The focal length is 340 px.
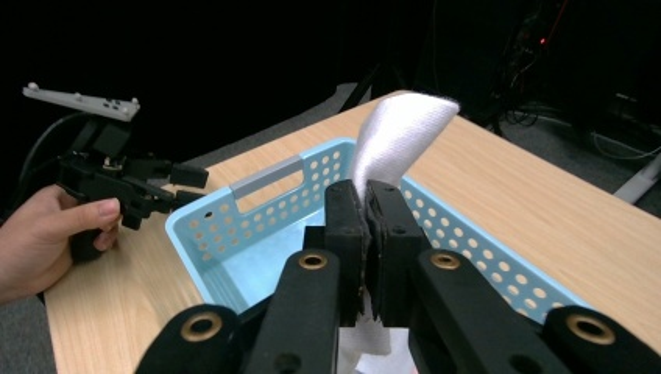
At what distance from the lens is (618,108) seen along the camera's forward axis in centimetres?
173.8

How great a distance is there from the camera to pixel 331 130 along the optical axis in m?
0.543

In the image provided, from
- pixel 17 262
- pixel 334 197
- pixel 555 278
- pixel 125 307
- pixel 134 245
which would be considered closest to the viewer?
pixel 334 197

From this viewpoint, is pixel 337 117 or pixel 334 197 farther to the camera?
pixel 337 117

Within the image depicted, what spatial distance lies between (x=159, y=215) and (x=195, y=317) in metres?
0.391

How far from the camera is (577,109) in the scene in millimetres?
1506

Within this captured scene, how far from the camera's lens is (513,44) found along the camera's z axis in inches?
64.63

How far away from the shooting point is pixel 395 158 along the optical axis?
0.390 feet

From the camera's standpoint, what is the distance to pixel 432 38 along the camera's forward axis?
1.422 meters

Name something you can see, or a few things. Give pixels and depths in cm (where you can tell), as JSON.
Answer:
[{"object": "basket", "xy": [258, 211], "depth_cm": 34.7}, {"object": "cloth", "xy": [398, 136]}]

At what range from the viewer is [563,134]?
1.631 metres

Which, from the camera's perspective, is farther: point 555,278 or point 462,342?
point 555,278

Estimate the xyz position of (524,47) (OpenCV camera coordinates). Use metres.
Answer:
(0.990, -0.708, 1.712)

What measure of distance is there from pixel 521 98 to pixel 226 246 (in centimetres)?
189.7

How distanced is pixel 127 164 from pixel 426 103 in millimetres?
329

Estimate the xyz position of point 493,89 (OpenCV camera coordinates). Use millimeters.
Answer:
(725, -431, 1497)

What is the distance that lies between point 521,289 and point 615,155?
1.690m

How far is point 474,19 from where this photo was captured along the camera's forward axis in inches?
51.60
